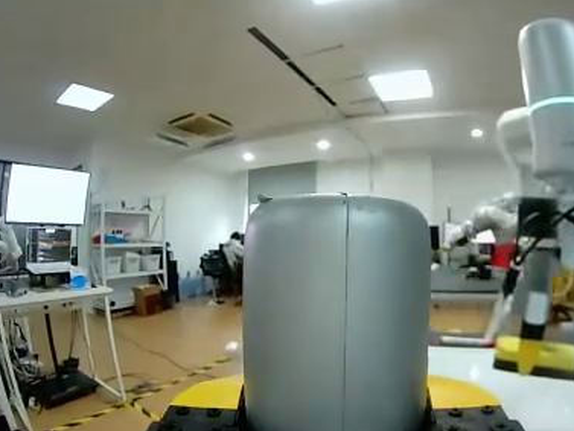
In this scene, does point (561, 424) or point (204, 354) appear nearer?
point (561, 424)

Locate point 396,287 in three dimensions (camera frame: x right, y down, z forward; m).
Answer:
(0.027, 0.018, 0.074)

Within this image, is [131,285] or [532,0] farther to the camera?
[131,285]

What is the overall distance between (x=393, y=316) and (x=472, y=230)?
1.674 metres

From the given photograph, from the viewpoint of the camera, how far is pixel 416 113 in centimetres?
368.4

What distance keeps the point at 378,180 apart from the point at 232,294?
9.834ft

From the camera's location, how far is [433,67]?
8.585 ft

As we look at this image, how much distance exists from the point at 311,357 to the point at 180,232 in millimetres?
5400

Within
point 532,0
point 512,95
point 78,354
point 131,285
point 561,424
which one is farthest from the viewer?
point 131,285

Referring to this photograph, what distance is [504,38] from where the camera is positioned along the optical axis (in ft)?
6.279

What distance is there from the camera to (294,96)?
345.5 cm

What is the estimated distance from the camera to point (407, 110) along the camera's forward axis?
3.647 m

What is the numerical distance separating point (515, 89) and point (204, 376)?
4014 millimetres

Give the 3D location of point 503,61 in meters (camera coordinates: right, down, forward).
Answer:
(1.898, -1.488, 2.230)

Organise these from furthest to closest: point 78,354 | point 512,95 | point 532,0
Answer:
point 512,95
point 78,354
point 532,0

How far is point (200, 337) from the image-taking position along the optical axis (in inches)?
124.20

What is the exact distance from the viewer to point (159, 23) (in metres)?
2.035

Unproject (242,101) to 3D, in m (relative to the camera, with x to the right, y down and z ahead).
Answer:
(-0.538, -1.310, 3.539)

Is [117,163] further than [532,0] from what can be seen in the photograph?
Yes

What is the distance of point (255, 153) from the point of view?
5.177 m

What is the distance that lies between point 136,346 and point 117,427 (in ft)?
4.824

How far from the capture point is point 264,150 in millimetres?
5059

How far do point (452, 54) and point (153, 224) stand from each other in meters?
4.610
